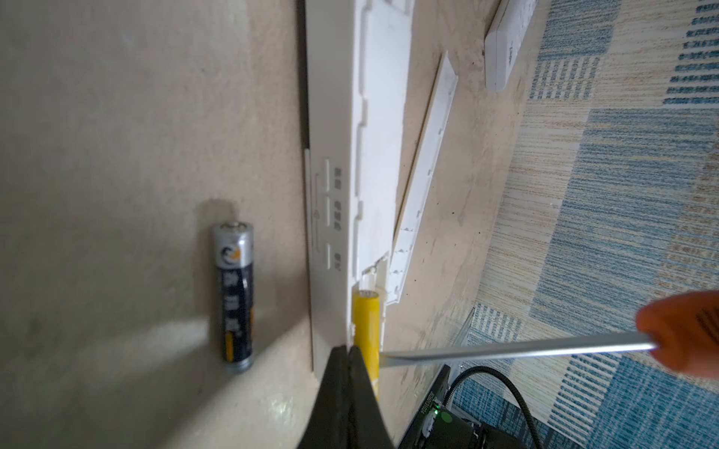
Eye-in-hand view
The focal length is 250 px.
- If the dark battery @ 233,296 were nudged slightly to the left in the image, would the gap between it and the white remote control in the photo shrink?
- no
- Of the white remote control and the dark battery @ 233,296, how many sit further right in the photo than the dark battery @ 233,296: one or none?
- one
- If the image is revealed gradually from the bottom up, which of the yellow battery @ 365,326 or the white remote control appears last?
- the white remote control
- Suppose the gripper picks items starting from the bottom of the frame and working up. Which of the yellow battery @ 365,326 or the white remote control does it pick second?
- the white remote control
